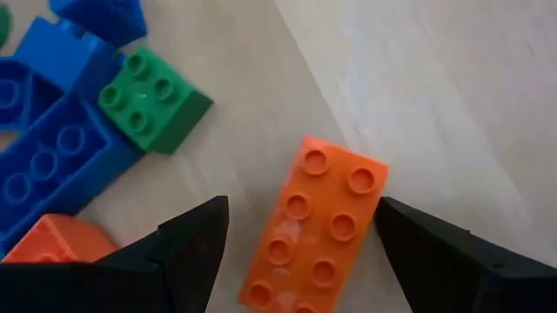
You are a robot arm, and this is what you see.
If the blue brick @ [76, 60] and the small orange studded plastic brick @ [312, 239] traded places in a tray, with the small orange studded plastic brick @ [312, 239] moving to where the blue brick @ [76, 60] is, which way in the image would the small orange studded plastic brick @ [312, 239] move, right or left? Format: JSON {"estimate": "left"}
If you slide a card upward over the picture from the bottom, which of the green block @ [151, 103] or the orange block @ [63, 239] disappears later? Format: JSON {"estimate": "the green block"}
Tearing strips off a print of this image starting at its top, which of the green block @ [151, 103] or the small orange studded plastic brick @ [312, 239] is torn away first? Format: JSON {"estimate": "the green block"}
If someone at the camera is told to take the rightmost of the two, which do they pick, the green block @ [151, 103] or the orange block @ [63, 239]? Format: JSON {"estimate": "the green block"}
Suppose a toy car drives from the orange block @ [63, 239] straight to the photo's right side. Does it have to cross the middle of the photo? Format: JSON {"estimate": "yes"}
